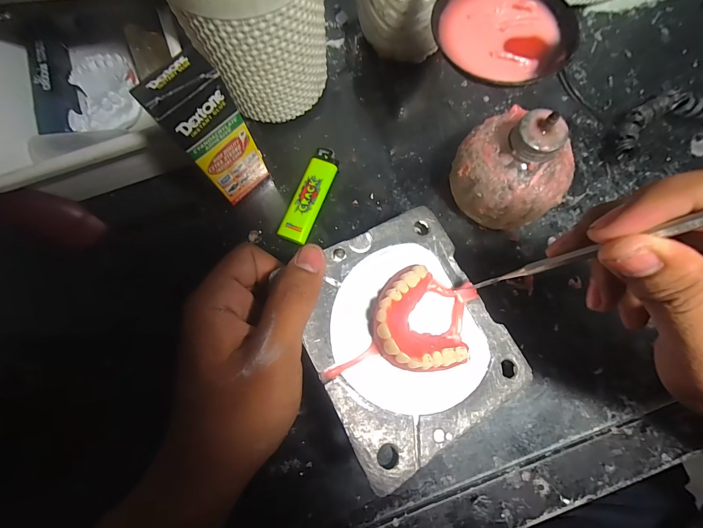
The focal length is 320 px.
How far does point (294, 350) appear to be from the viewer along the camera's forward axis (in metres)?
0.16

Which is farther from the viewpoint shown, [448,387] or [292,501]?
[292,501]

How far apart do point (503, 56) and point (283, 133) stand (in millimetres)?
171

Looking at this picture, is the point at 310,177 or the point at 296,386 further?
the point at 310,177

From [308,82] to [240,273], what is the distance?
15.4 cm

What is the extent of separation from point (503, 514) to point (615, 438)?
3.69 inches

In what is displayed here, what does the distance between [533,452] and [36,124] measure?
43.1 cm

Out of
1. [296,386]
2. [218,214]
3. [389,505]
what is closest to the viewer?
[296,386]

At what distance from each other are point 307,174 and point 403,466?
203 mm

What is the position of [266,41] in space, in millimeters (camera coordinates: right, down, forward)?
(-51, -132, 190)

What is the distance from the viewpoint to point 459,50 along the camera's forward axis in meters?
0.17

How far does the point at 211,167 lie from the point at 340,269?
4.16 inches

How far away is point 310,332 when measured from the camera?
175 millimetres

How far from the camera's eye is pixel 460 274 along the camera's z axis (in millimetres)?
205

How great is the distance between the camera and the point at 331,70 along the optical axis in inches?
11.23

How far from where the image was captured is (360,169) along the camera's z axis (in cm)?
26.2

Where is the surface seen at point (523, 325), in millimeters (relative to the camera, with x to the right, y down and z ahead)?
(126, 45, 234)

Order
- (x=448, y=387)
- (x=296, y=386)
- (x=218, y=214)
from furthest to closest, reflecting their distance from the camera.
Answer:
(x=218, y=214), (x=448, y=387), (x=296, y=386)

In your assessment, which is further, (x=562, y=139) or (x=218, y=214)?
(x=218, y=214)

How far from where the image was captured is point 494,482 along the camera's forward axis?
0.705ft

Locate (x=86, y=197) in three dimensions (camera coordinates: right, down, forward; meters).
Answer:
(-0.202, -0.050, 0.244)

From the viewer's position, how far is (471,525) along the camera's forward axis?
0.21 meters

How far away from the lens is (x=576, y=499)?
0.694ft
